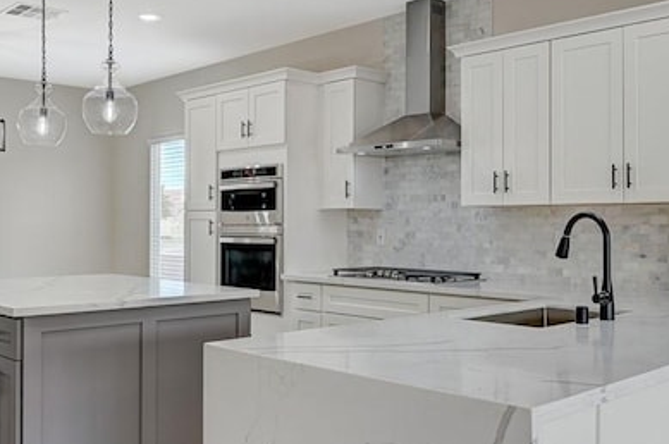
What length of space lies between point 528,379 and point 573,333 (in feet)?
2.22

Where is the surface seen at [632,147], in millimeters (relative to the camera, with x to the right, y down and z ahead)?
(1463, -367, 3788)

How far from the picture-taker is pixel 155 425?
11.9 feet

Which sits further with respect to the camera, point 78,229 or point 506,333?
point 78,229

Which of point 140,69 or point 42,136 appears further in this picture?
point 140,69

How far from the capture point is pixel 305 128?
17.9 ft

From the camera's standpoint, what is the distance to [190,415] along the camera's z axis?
3.76 metres

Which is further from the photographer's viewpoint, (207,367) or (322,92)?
(322,92)

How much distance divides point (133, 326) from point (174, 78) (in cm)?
448

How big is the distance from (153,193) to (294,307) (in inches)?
124

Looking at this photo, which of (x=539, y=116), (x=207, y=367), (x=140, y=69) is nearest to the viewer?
(x=207, y=367)

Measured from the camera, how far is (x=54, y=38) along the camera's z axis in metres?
5.99

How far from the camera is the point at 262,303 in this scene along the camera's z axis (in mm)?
5503

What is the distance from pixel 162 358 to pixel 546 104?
2.40 m

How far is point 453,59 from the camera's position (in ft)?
16.5

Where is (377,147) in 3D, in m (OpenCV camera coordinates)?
(0.27, -0.48, 4.89)

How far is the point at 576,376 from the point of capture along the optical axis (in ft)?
5.22

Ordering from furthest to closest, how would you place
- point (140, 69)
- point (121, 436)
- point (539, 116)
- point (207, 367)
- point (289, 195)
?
1. point (140, 69)
2. point (289, 195)
3. point (539, 116)
4. point (121, 436)
5. point (207, 367)

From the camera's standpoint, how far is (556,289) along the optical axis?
4.06m

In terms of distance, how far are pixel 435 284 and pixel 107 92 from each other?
2.04 metres

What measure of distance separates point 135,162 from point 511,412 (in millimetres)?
7191

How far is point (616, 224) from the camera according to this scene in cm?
422

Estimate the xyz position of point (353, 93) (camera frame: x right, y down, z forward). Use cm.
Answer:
(13, -88, 526)
